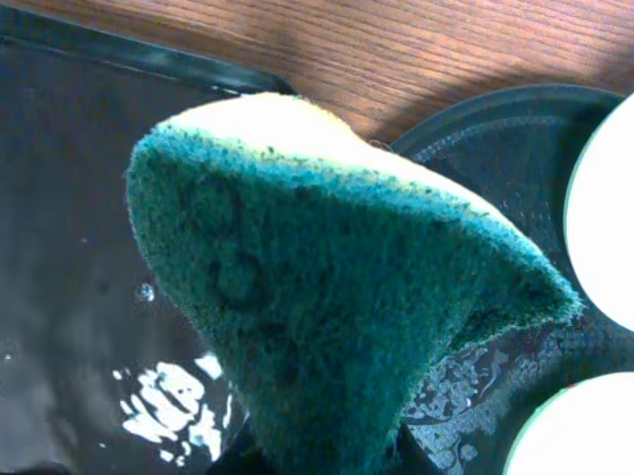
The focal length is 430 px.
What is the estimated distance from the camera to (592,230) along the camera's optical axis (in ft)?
0.912

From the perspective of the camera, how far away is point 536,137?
283 millimetres

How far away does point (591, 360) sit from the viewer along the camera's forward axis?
0.302 m

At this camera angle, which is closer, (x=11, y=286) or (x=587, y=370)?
(x=11, y=286)

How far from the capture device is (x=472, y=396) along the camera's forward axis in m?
0.290

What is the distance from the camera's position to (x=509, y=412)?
0.969ft

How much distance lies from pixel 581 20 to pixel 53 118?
1.122 feet

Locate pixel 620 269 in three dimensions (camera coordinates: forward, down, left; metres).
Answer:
(0.291, 0.022, -0.211)

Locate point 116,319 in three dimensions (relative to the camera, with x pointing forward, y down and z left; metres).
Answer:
(0.253, 0.048, 0.117)

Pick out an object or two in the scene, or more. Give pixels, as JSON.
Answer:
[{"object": "green-and-yellow sponge", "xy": [334, 285]}]

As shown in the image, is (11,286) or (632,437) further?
(632,437)

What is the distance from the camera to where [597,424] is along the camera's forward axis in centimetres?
30.3

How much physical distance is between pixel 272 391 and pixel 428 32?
0.272m

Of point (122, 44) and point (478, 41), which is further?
point (478, 41)

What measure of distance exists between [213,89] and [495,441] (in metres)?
0.298

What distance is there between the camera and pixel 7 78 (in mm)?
234

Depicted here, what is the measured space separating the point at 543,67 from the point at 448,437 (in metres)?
0.260

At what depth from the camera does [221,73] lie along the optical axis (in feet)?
0.798
